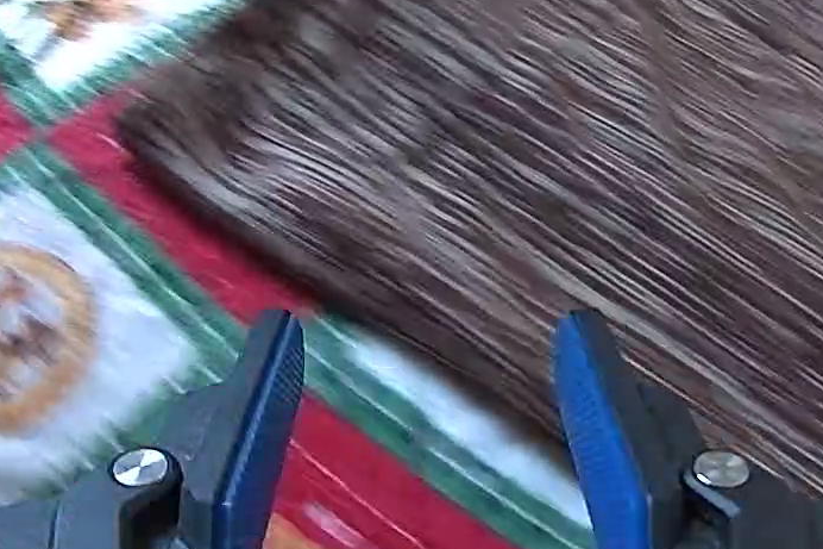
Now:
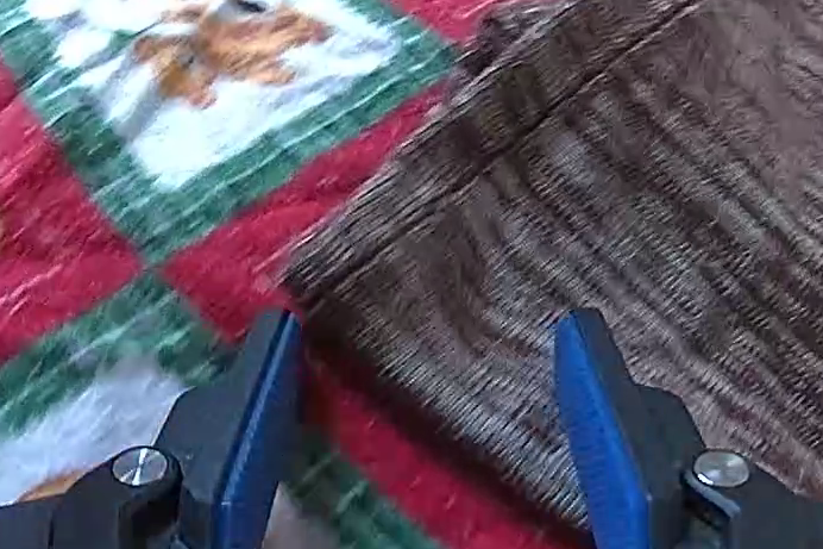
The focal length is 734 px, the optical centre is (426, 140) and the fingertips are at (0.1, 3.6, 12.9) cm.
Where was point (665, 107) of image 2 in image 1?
out of view
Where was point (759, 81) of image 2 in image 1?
out of view
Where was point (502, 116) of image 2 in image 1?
[265, 13]
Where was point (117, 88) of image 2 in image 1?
[29, 36]
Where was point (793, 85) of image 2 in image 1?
out of view
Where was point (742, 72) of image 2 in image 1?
out of view
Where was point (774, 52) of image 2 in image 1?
out of view
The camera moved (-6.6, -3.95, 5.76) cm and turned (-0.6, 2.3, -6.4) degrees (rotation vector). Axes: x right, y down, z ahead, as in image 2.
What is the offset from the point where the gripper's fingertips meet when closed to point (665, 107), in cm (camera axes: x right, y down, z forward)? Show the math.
Match in image 1: out of view, so can't triangulate
Depth ≈ 15.5 cm
Right of the camera ≈ 5.2 cm
Down from the camera ≈ -0.7 cm
Offset = (right, down, depth) − fingertips = (5.2, -0.7, 15.5) − (0.1, 3.6, 12.9) = (5.1, -4.3, 2.6) cm
Between the fingers? no
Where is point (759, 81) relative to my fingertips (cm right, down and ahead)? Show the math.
Match in image 1: out of view, so can't triangulate
Depth ≈ 17.0 cm
Right of the camera ≈ 8.3 cm
Down from the camera ≈ -1.5 cm
Offset = (right, down, depth) − fingertips = (8.3, -1.5, 17.0) − (0.1, 3.6, 12.9) = (8.2, -5.1, 4.1) cm
Between the fingers? no
